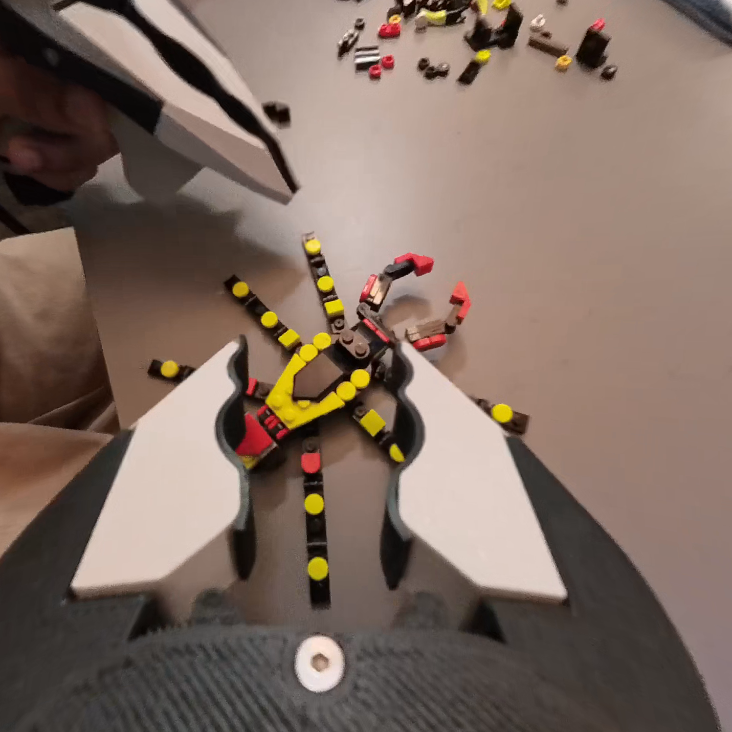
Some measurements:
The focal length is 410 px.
Operator: what depth is the surface at (349, 608) at
Robot: Maybe 15.8 cm.
Operator: Which one is more distant from the lens: the surface at (16, 382) or the surface at (154, 628)?
Robot: The surface at (16, 382) is farther.
Operator: If you measured from the camera, would the surface at (718, 482) or the surface at (562, 180) be closer?
Robot: The surface at (718, 482), I think.
Operator: Could you estimate how far the surface at (722, 400) is from the camera?
Robot: Approximately 19.6 cm.
Operator: Less than 42 cm between the lens and the surface at (585, 223)? Return a boolean.
Robot: True
Operator: I need the actual distance from the surface at (16, 382) to the surface at (718, 482), not the on-screen one.
Robot: Around 44.9 cm, point to point.
